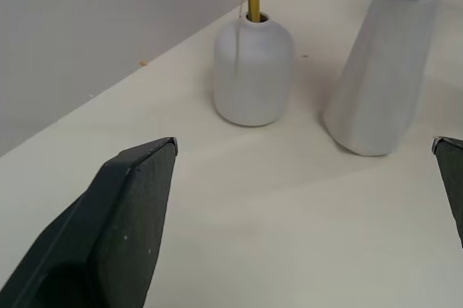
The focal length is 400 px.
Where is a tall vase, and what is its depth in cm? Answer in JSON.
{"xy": [369, 112], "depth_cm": 31.6}
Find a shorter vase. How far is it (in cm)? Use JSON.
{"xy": [254, 57], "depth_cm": 31.3}
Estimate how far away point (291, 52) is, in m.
0.331
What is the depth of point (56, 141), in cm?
32.8
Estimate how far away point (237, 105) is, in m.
0.342
